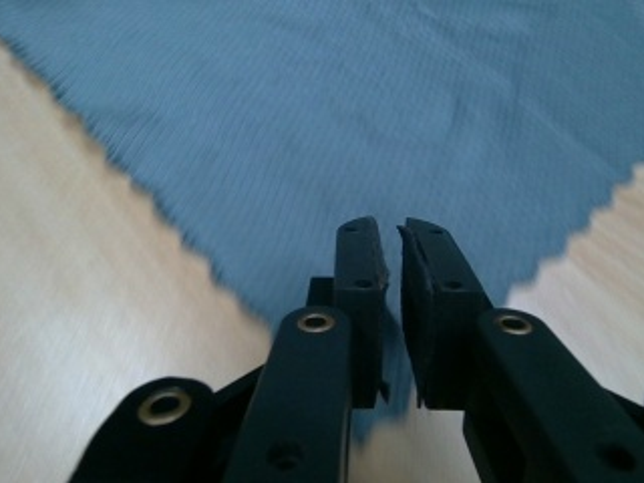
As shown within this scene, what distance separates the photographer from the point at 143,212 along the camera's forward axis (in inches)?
5.35

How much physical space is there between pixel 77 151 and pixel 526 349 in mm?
146

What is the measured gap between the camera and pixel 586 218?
0.131m

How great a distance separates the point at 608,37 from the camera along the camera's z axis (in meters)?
0.173

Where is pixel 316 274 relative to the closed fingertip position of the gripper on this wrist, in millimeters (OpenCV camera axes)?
(-18, 3, 13)

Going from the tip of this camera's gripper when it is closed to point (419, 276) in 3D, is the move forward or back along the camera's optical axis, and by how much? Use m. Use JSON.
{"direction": "back", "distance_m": 0.028}

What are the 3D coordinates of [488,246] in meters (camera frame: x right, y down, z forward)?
(0.050, 0.001, 0.127)

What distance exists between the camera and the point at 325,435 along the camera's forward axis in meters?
0.050

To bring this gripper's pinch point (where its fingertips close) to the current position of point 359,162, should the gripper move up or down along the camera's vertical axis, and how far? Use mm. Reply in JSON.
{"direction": "up", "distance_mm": 33}

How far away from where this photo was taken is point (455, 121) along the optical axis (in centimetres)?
15.1

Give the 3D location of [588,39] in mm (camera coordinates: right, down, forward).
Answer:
(110, -84, 172)

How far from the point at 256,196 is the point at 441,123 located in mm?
69

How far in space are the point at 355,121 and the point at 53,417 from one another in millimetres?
121

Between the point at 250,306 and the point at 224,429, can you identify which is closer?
the point at 224,429

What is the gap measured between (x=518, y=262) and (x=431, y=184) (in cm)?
3.6

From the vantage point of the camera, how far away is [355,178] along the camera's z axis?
140 millimetres

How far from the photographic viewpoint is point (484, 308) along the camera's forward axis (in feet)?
0.241

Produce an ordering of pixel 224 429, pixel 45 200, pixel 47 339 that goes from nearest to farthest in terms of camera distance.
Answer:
pixel 224 429 → pixel 47 339 → pixel 45 200

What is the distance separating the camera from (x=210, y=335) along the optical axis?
0.117 meters

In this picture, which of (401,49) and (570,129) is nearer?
(570,129)

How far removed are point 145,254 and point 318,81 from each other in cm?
8.6

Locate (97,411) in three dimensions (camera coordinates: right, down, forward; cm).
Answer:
(-5.4, 4.1, 10.9)

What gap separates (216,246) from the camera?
0.425 ft

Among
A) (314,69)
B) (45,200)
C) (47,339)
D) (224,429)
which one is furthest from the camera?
(314,69)

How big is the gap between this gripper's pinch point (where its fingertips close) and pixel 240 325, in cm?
4.2
